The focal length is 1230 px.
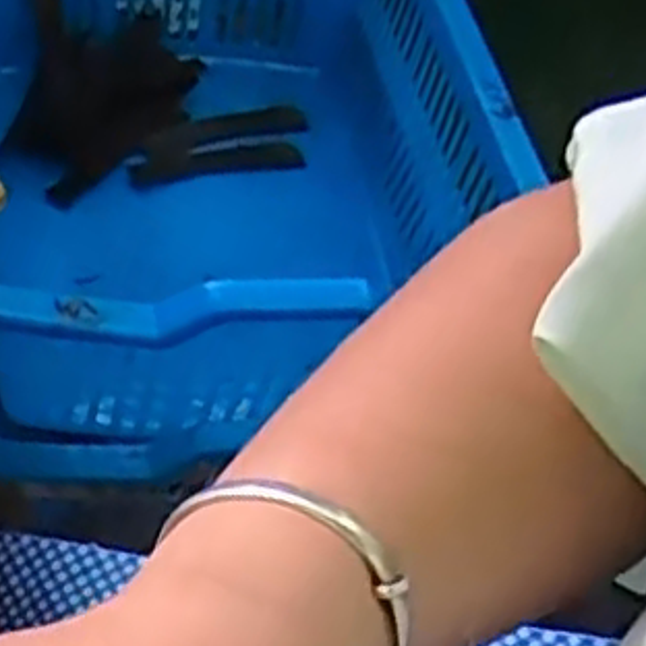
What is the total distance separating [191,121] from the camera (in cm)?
107.1

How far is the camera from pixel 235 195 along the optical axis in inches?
41.49

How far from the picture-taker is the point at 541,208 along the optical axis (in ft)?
1.143

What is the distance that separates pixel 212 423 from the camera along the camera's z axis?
786 mm

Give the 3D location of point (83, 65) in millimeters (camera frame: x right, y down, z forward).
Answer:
(-201, -215, 1044)

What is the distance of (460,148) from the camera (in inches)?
37.54

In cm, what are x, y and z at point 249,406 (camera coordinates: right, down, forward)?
(-4.8, 5.4, 79.4)

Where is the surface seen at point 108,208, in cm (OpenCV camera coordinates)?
(-17.2, -9.1, 98.5)

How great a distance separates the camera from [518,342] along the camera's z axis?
0.289 meters

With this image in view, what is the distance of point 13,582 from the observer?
0.537 metres

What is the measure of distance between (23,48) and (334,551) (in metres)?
0.928

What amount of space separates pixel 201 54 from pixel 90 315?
1.696 feet

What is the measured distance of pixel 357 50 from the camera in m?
1.121

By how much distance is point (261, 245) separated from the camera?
41.57 inches

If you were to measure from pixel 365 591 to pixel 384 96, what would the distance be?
893 mm
